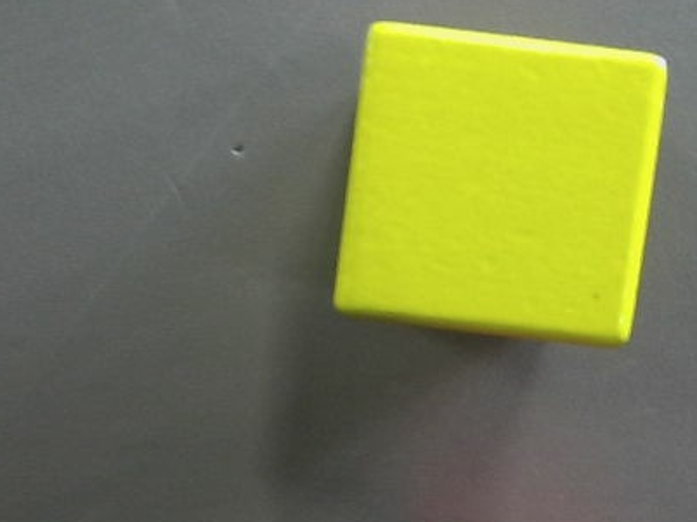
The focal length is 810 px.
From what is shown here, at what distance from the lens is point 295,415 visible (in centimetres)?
18.3

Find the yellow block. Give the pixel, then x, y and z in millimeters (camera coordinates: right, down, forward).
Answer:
(501, 186), at (25, -12, 131)

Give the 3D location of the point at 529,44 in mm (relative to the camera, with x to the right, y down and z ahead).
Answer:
(29, -35, 131)

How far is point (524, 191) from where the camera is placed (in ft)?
0.429

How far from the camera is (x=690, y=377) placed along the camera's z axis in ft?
0.598

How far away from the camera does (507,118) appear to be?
0.429 ft

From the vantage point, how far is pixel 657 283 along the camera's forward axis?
0.181 m

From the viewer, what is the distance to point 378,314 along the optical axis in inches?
5.19

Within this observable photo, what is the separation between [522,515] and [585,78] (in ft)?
0.336

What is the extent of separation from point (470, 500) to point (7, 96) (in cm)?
13.9

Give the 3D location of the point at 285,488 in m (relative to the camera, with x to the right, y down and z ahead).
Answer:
(-0.014, 0.052, 0.183)

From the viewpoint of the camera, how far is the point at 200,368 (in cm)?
18.2

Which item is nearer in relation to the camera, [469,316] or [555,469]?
[469,316]

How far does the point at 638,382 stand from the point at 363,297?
84mm

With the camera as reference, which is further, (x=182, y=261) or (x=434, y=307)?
(x=182, y=261)

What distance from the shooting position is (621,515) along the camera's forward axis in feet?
0.601

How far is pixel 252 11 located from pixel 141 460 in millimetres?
104
